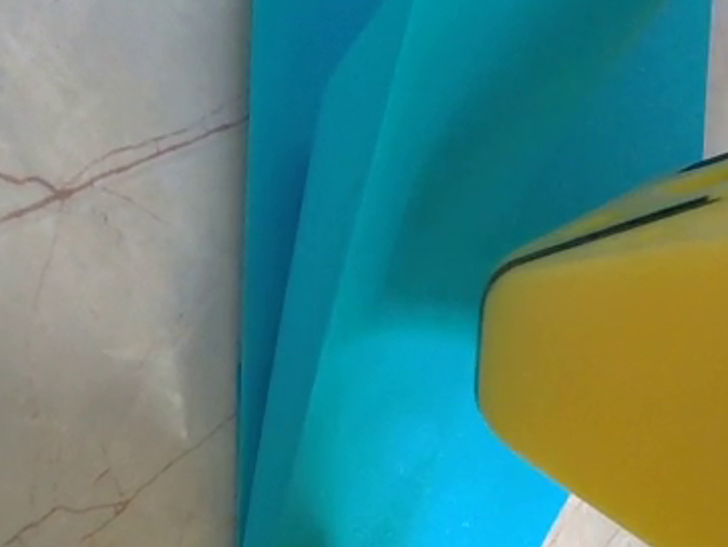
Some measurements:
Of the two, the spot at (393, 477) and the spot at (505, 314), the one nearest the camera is the spot at (505, 314).
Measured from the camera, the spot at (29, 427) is 6.5 cm away.
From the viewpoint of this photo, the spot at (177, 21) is 7.0 cm away.
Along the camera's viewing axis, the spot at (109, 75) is 6.6 cm out.
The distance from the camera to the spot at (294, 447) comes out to 8.3 cm.
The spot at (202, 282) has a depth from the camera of 7.5 cm.
